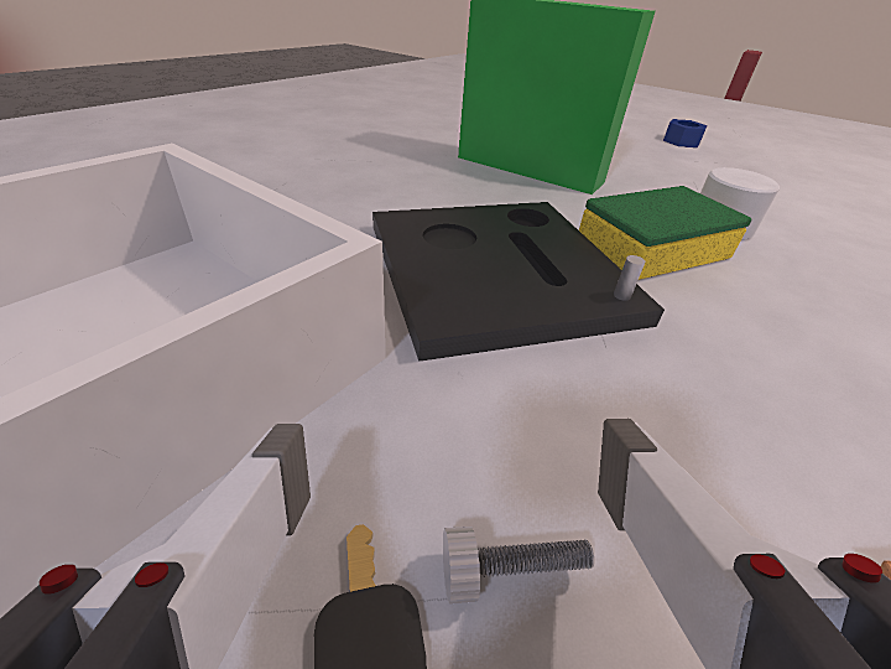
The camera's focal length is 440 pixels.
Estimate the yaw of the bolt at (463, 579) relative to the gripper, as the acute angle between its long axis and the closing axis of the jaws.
roughly 5°
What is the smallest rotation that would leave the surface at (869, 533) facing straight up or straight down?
roughly 0°
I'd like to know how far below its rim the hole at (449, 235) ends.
roughly 3 millimetres
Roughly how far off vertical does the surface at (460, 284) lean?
roughly 90°
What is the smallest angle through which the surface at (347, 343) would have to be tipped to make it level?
roughly 90°
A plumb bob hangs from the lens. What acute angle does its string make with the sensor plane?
roughly 39°
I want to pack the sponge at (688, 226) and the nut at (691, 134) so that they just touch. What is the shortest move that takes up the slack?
roughly 234 millimetres
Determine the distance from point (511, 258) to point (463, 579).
roughly 183 millimetres
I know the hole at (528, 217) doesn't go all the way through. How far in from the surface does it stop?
roughly 9 millimetres
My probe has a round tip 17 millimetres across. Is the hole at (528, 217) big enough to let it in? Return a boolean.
true
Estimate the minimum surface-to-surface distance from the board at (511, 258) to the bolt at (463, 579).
roughly 85 millimetres
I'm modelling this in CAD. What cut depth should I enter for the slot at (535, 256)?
roughly 9 millimetres
